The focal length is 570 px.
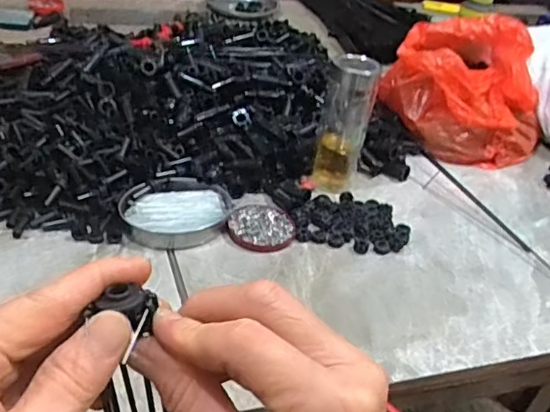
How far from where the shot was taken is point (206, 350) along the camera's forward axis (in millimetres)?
199

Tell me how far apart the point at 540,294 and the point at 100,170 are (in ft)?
1.77

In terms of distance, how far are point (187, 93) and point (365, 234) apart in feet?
1.11

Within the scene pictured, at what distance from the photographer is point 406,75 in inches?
36.30

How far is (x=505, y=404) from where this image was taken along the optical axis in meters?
0.69

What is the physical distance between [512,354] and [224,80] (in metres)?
0.58

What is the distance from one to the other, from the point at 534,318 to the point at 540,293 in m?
0.05

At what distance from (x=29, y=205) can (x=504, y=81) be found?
74.8 centimetres

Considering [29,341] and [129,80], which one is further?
[129,80]

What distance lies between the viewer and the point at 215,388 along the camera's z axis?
21.2 centimetres

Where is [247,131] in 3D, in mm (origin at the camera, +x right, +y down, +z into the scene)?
(-40, -104, 811)

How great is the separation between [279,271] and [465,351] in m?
0.21

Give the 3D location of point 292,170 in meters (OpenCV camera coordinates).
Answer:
(0.023, -0.049, 0.806)

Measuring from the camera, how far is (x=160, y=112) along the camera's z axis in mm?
782

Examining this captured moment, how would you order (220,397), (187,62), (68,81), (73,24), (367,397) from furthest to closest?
1. (73,24)
2. (187,62)
3. (68,81)
4. (220,397)
5. (367,397)

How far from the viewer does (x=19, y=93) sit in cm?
81.6

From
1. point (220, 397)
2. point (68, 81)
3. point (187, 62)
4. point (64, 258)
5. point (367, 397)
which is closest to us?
point (367, 397)

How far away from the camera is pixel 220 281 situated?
620mm

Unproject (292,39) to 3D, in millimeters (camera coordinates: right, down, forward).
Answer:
(32, -330, 1161)

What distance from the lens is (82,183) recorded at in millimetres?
681

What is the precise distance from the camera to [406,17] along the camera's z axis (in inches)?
52.72

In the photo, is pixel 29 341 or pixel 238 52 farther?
pixel 238 52

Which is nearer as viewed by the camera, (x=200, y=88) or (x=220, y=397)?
(x=220, y=397)
